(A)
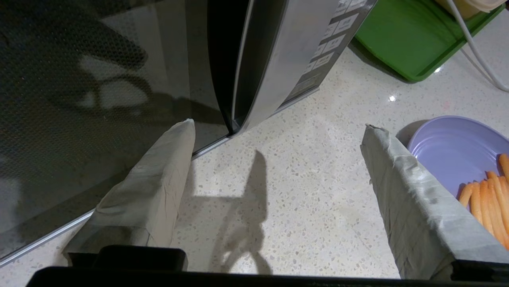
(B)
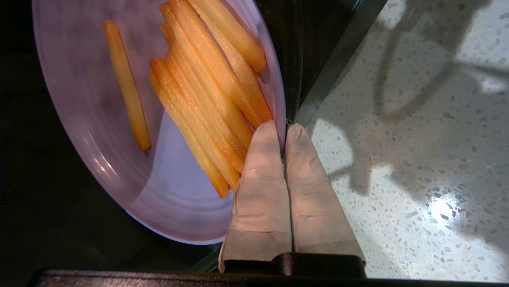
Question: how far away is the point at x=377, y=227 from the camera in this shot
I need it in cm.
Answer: 19.7

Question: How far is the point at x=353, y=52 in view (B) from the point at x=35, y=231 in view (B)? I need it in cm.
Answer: 31.7

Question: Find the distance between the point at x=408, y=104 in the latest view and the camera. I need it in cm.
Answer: 15.9

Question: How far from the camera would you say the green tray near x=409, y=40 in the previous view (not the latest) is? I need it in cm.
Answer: 42.4

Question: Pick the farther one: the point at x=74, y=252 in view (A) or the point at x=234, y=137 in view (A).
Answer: point at x=234, y=137 in view (A)

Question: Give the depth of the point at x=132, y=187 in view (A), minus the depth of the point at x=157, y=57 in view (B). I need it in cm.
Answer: -9.4

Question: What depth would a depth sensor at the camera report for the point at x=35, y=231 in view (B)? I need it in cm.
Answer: 24.2

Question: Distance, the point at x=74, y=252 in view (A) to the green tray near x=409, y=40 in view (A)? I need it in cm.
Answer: 51.2

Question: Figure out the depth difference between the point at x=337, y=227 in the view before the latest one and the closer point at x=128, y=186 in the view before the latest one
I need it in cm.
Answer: 18.4

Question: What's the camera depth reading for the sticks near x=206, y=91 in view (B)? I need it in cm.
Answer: 15.9

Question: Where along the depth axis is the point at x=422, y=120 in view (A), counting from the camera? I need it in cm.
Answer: 35.9

